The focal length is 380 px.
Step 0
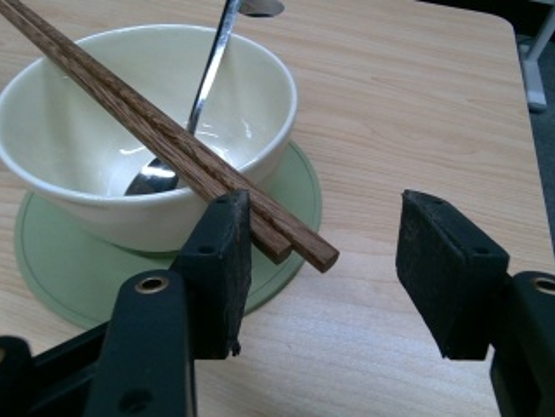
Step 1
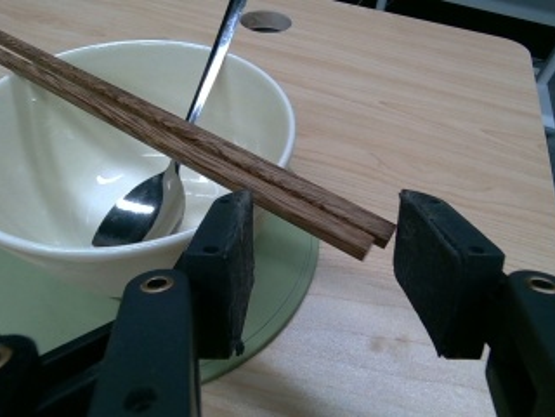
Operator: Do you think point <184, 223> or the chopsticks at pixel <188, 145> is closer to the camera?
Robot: The chopsticks at pixel <188, 145>
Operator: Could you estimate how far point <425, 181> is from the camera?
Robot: Around 9.0 inches
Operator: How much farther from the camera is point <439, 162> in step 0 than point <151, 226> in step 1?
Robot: 3.2 inches
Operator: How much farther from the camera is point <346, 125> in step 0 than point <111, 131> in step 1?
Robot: 2.8 inches
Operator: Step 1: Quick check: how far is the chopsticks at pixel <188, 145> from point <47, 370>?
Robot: Around 2.9 inches
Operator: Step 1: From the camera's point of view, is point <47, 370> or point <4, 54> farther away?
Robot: Point <4, 54>
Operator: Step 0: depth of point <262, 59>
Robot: Around 7.3 inches
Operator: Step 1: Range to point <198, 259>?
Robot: Around 2.8 inches
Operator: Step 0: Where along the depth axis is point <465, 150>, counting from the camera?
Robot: Around 9.7 inches
